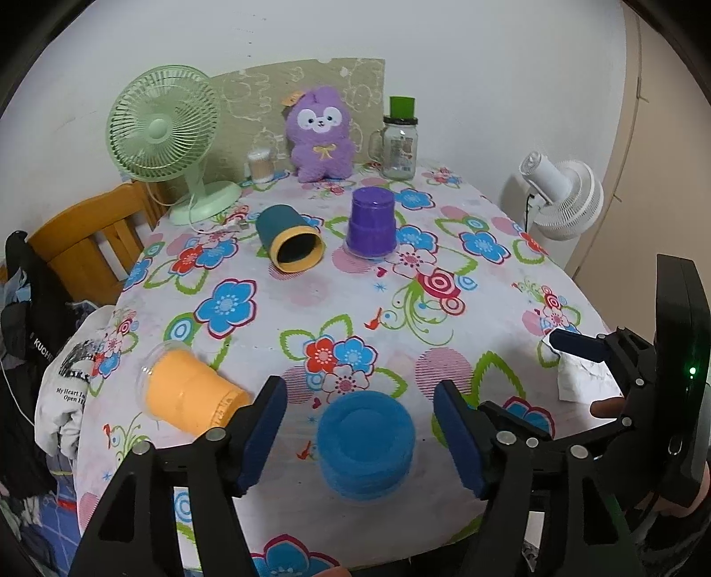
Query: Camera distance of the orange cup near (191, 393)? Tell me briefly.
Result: Its depth is about 0.167 m.
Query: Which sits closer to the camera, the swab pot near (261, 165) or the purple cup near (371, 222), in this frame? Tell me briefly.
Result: The purple cup is nearer.
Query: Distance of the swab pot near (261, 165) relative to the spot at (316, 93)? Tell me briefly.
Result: Somewhere around 0.207 m.
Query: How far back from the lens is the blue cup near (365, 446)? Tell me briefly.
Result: It's roughly 0.127 m from the lens.
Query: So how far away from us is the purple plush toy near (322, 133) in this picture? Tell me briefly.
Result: I'd say 0.469 m.
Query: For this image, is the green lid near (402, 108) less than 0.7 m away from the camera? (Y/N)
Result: Y
